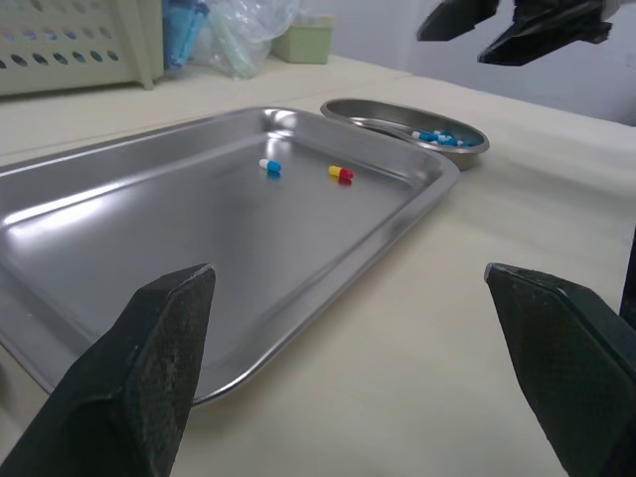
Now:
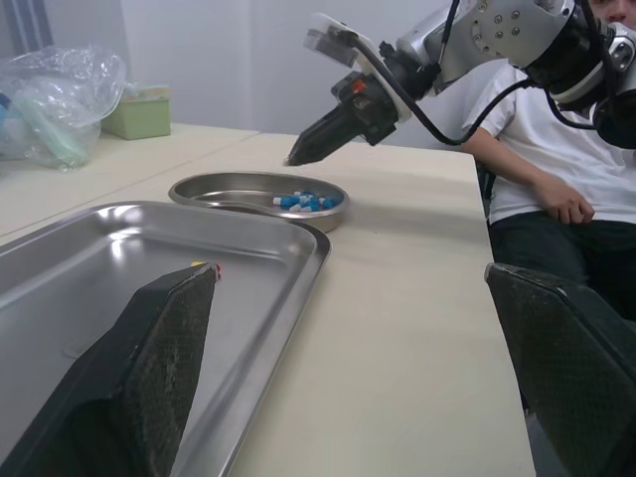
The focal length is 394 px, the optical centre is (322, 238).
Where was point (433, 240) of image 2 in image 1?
[568, 202]
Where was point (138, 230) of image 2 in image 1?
[290, 133]
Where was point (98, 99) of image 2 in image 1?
[274, 20]
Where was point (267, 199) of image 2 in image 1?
[407, 131]
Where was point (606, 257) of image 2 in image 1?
out of view
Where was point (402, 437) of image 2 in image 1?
[482, 336]
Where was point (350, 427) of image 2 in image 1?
[437, 315]
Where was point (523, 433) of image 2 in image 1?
hidden
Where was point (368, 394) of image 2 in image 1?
[460, 298]
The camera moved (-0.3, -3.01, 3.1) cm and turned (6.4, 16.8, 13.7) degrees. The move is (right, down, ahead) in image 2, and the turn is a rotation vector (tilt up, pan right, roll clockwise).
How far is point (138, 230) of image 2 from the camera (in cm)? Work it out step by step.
In image 1: (290, 133)
Lens distortion: small
Without the rotation = (290, 133) rotated by (-6.4, -16.8, -13.7) degrees = (150, 198)
Shift in y = 198 − 230 = -32 px
Pixels from centre = 198 − 238 = -40 px
Depth = (focal length × move down − pixels from centre × move ahead) ÷ shift = (394 × (-3.01) − (-40) × 3.1) ÷ (-32) = (-1185.94 − (-124)) ÷ (-32) = -1061.94 ÷ (-32) = 33.2 cm
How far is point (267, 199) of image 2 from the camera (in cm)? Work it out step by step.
In image 1: (407, 131)
Lens distortion: small
Without the rotation = (407, 131) rotated by (-6.4, -16.8, -13.7) degrees = (269, 175)
Shift in y = 175 − 199 = -24 px
Pixels from centre = 175 − 238 = -63 px
Depth = (focal length × move down − pixels from centre × move ahead) ÷ shift = (394 × (-3.01) − (-63) × 3.1) ÷ (-24) = (-1185.94 − (-195.3)) ÷ (-24) = -990.64 ÷ (-24) = 41.3 cm
